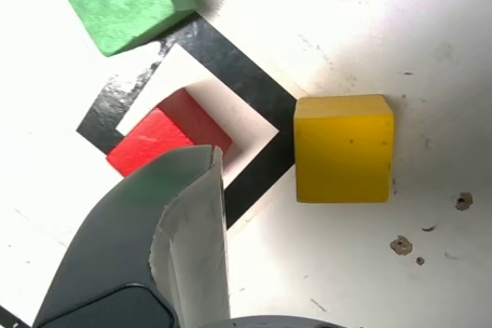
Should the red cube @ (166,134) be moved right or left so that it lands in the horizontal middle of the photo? right
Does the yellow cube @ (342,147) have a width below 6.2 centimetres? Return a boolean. True
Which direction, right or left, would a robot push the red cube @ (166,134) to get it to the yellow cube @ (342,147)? right
